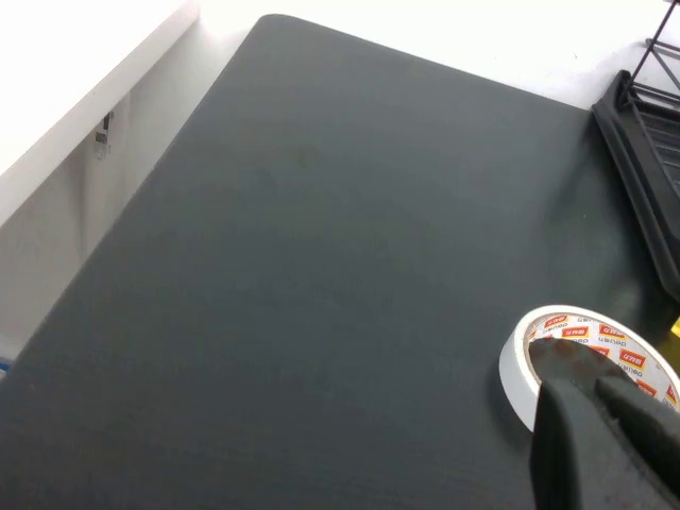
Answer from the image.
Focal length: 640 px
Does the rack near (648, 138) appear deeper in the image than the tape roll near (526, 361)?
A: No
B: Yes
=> B
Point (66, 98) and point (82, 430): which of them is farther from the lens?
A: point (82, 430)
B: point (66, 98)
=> B
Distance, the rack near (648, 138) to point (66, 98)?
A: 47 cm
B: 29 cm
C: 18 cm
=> A
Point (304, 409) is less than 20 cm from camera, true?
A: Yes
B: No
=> B
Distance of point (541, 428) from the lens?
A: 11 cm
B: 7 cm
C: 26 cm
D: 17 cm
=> A
